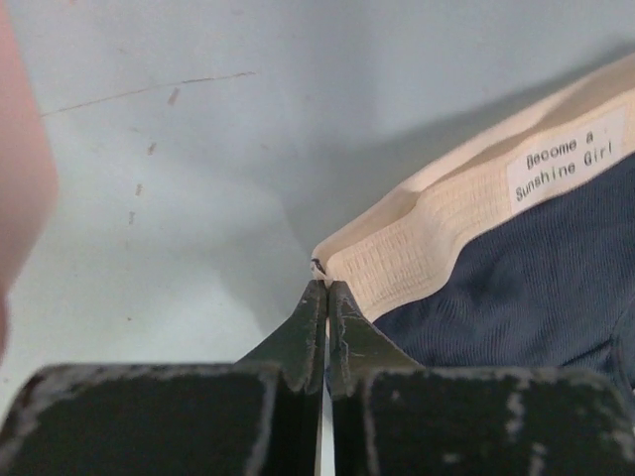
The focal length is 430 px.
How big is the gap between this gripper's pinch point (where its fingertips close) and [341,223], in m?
0.041

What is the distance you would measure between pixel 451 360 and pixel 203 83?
0.172 meters

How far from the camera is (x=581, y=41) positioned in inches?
7.15

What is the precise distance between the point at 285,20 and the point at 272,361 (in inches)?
4.67

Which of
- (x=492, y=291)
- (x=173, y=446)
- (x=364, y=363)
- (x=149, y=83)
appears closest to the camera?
(x=173, y=446)

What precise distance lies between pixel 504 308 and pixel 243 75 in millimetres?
164

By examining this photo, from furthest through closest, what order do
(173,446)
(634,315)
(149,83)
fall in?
1. (634,315)
2. (149,83)
3. (173,446)

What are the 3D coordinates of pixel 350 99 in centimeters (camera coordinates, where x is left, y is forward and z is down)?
(-1.3, 16.3, -5.3)

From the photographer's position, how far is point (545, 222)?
20.5 centimetres

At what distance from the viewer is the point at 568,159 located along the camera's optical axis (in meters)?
0.189

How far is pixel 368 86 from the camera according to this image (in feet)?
0.536

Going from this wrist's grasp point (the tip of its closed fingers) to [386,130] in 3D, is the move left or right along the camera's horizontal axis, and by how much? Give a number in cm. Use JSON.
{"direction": "right", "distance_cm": 2.4}

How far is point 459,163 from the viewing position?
0.178 metres

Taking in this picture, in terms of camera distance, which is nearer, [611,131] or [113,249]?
[113,249]

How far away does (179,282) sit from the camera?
170 mm

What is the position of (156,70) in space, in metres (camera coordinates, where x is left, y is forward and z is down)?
(0.053, 0.142, -0.055)

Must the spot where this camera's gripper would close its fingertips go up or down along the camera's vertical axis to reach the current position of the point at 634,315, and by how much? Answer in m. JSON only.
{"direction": "down", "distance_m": 0.028}

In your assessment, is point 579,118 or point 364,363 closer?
point 364,363

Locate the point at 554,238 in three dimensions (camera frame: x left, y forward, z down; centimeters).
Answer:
(-11.9, 20.8, 0.0)

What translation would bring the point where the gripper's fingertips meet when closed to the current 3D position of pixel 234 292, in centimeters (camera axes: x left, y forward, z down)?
(3.9, 3.0, 0.3)

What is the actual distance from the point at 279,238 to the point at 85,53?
91 millimetres

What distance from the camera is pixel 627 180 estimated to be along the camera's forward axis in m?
0.212

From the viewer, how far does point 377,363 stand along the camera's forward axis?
8.0cm

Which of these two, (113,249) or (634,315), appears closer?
(113,249)

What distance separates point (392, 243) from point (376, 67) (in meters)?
0.068

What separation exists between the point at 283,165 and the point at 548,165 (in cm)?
11.9

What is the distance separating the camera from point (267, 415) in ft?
0.114
